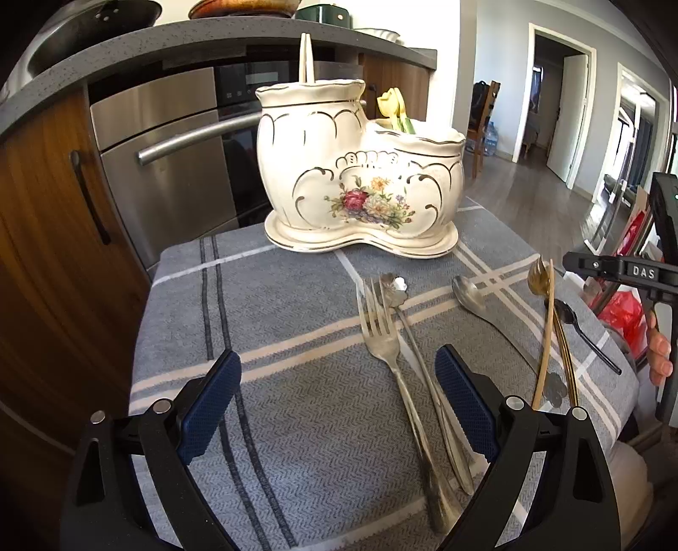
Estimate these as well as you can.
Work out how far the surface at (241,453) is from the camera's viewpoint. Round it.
4 in
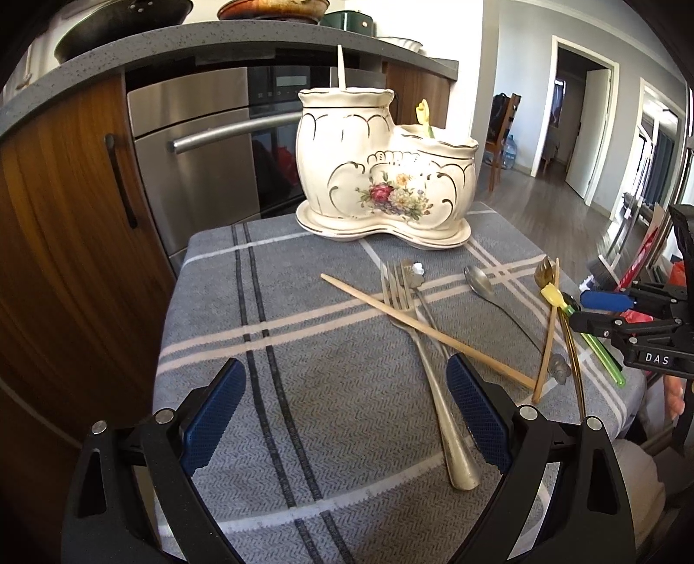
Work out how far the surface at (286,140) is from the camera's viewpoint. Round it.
18 in
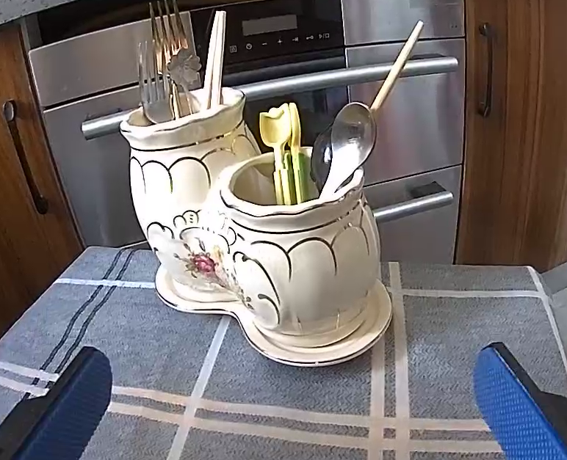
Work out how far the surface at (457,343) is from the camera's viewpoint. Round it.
11 in
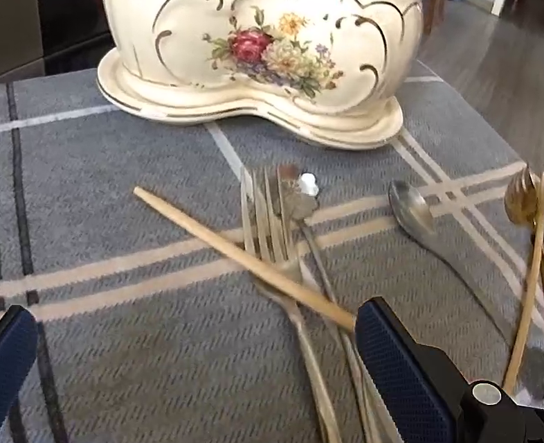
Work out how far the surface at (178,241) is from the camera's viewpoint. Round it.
7 in
